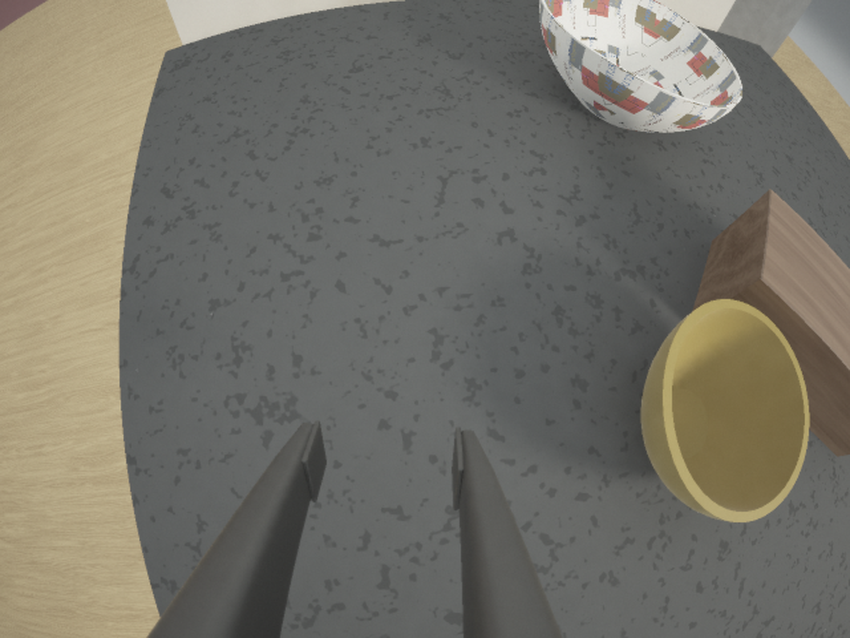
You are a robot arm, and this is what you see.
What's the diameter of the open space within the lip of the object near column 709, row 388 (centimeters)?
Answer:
9.4
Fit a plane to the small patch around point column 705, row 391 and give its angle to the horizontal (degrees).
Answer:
44
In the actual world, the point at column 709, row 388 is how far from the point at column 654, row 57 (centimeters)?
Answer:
28.4
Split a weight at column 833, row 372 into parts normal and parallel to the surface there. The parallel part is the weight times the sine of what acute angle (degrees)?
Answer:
90
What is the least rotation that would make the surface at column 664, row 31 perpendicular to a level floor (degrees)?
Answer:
20
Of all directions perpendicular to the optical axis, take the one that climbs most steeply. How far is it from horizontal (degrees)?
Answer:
21
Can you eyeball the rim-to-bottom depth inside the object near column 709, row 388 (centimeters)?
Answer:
5.3
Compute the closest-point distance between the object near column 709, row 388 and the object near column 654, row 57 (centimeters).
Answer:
12.4
